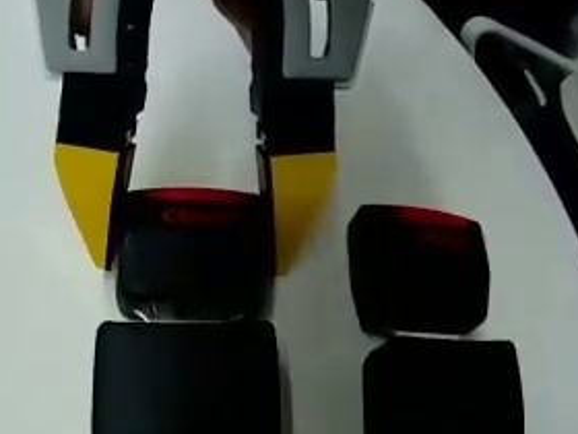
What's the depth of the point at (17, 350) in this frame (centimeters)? Depth: 12.4 centimeters.
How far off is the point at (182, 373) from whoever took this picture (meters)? Roughly 0.100 meters.
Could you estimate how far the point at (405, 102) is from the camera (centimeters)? It's roughly 25.7 centimeters from the lens.
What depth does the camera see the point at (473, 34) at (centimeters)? Roughly 69.3 centimeters.
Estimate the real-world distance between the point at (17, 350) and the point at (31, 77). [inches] The distance is about 6.7 inches.
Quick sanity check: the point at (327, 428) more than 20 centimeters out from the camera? no
